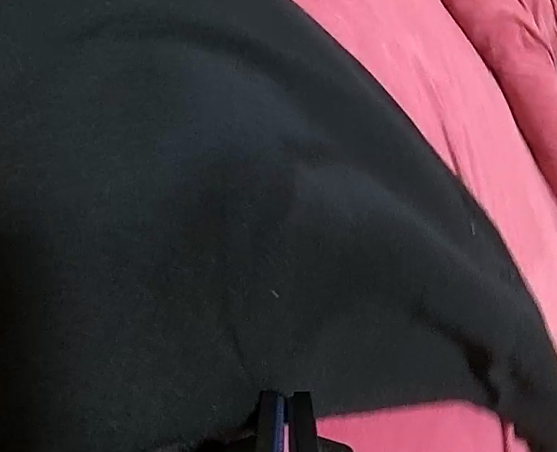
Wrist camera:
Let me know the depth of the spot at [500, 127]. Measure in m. Roughly 0.698 m from the viewpoint.
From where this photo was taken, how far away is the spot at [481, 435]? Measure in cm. Around 22.3 cm.
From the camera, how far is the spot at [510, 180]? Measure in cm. It's about 56.7 cm away.
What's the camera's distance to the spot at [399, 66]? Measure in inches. The spot at [399, 66] sits about 13.3 in away.
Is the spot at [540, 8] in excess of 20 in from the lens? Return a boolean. True
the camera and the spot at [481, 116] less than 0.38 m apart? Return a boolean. False
